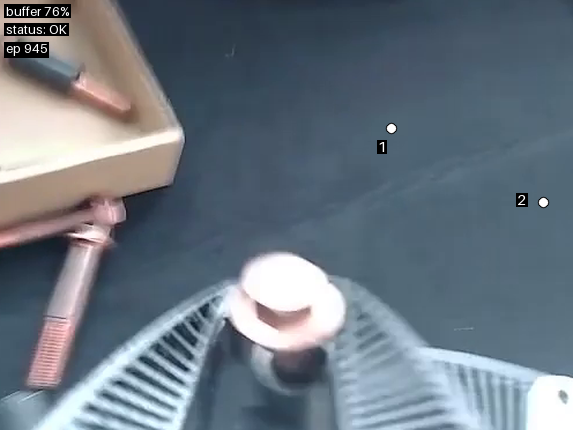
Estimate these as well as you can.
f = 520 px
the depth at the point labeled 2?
Around 31.6 cm.
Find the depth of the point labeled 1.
The point labeled 1 sits about 31.6 cm away.
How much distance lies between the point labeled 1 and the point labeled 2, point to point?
That's roughly 10.3 cm.
